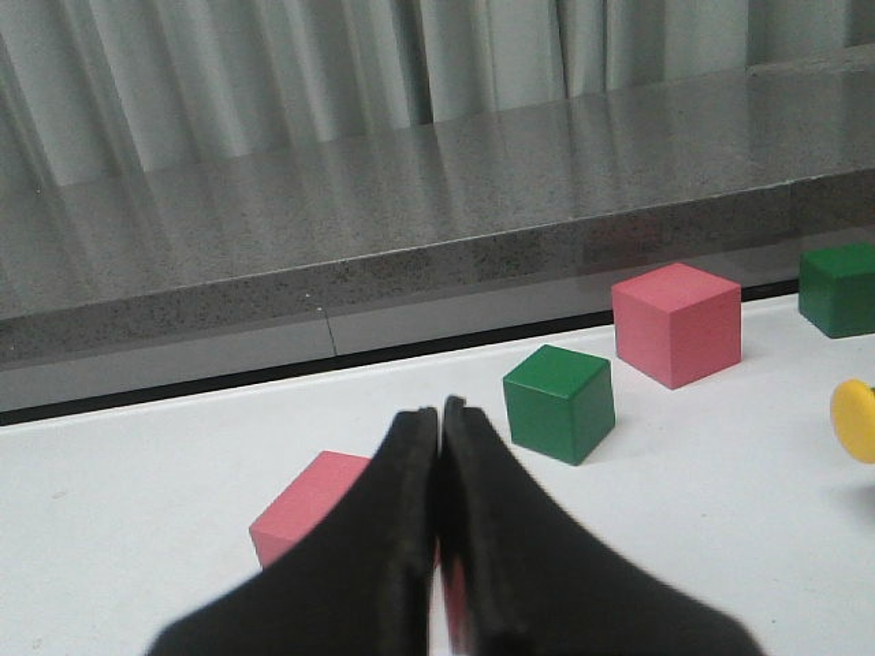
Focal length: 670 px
Seen from the wrist camera, the pink cube near (676, 313) is offset from the fingertips by 0.16 m right.
Looking down the gripper's axis, the fingertips are behind the pink cube near (676, 313) by 0.30 m.
